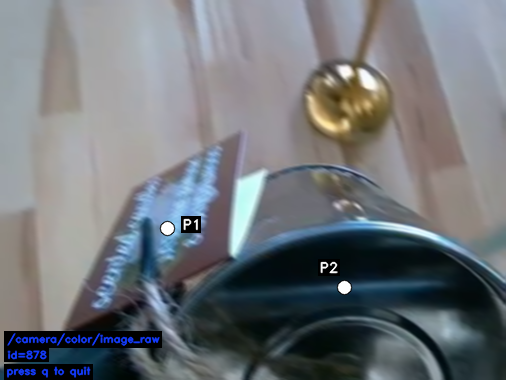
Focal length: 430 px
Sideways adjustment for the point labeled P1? 1.4in left
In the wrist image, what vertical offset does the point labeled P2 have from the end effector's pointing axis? 0.7in up
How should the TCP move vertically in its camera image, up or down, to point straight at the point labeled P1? Up
